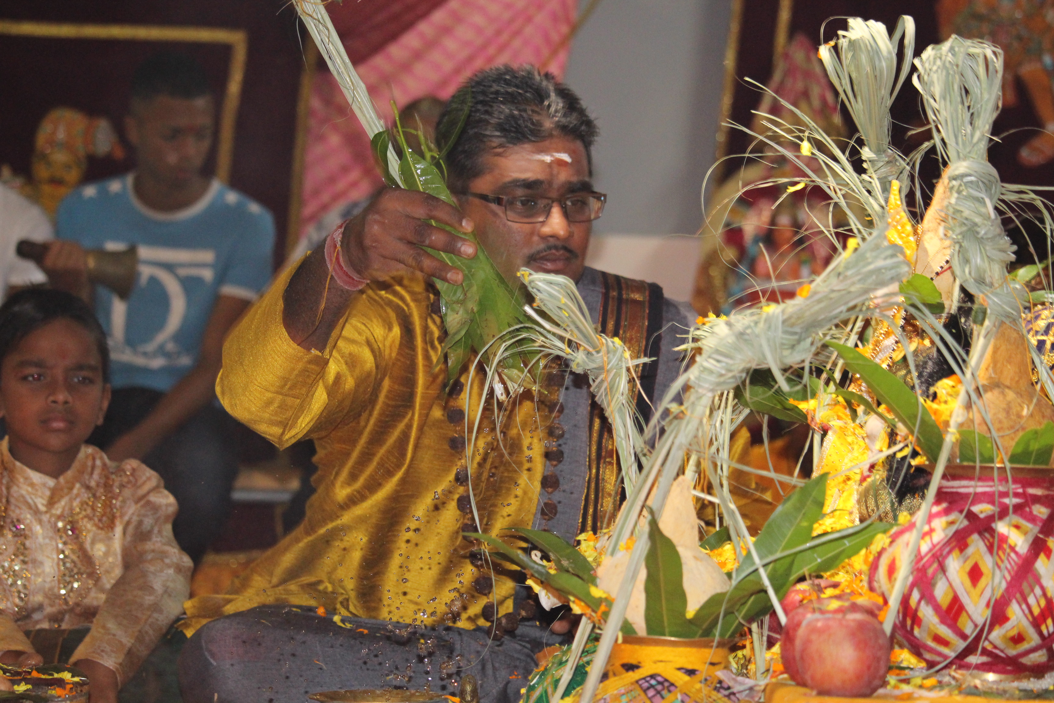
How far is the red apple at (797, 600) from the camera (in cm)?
486.2
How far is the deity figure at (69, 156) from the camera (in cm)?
648.2
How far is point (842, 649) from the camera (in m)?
4.28
